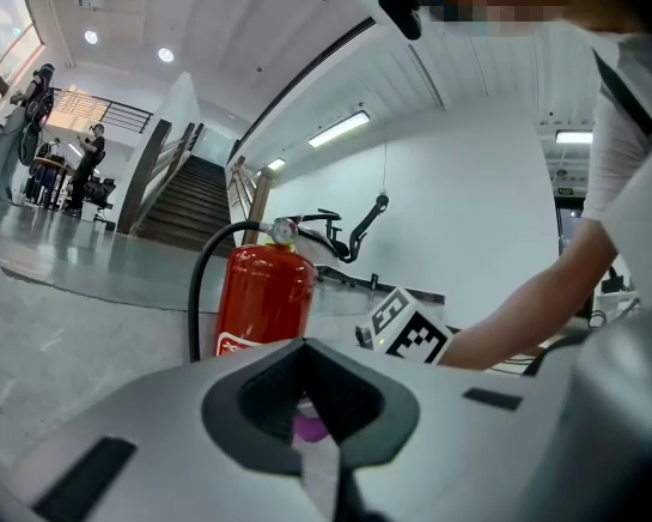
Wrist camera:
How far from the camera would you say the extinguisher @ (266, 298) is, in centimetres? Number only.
19.1
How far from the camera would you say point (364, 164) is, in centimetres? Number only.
260.0
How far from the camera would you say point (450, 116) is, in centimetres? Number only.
168.3
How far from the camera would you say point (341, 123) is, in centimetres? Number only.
216.4
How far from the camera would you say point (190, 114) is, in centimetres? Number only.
225.1
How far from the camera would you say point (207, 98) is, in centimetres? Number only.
384.6
